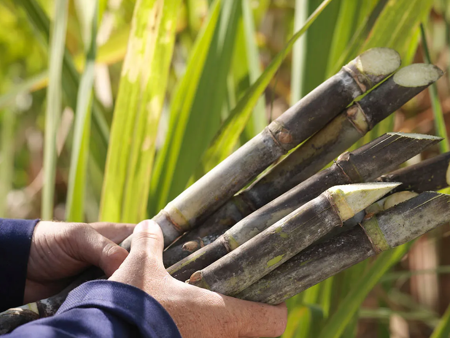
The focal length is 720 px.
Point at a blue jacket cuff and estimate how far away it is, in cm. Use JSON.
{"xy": [152, 335], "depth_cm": 58.3}
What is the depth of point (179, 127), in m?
0.885
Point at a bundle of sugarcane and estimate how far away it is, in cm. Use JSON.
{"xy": [297, 188], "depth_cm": 66.5}
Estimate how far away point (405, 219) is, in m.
0.619
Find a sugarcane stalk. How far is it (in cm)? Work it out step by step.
Pixel: (273, 142)
Edge pixels: (126, 247), (394, 50)
Apparent size = sqrt((394 - 126)**2 + (247 - 50)**2) = 333 px
Actual size ~ 31.6 cm
Distance = focal length * actual size / apparent size = 720 * 31.6 / 333 = 68.3 cm
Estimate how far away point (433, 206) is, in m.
0.609
